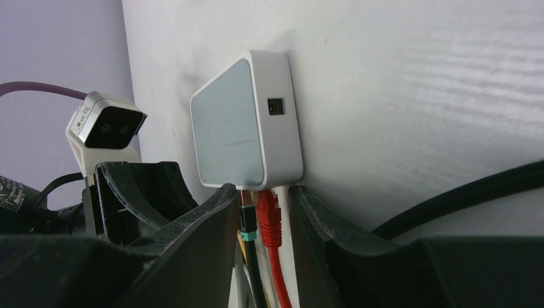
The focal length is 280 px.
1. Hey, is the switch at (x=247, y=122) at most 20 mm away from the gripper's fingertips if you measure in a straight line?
no
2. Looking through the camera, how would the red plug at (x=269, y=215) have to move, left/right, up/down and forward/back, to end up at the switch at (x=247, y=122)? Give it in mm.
left: 11 mm, up: 48 mm, back: 10 mm
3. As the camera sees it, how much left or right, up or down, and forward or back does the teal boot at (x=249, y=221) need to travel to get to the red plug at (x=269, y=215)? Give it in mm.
right: 13 mm, up: 8 mm, back: 20 mm
